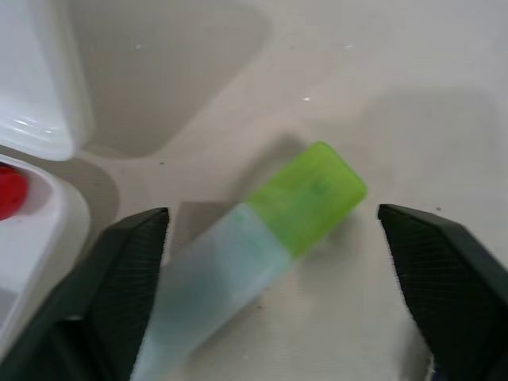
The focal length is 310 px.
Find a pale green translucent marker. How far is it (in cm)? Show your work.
Location: (223, 270)
Opposite edges: (205, 233), (259, 293)
Apparent size = sqrt((259 - 205)**2 + (293 - 233)**2) = 81 px
Real size ~ 2.5 cm
Depth = focal length * real size / apparent size = 310 * 2.5 / 81 = 9.6 cm
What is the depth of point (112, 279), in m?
0.062
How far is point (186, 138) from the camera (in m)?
0.118
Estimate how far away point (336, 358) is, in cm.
10.2
